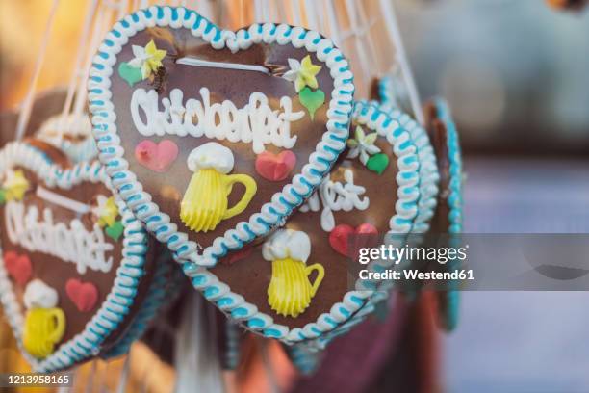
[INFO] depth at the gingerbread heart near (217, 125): 62cm
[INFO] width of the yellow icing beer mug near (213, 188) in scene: 4cm
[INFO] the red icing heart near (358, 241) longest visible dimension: 3cm
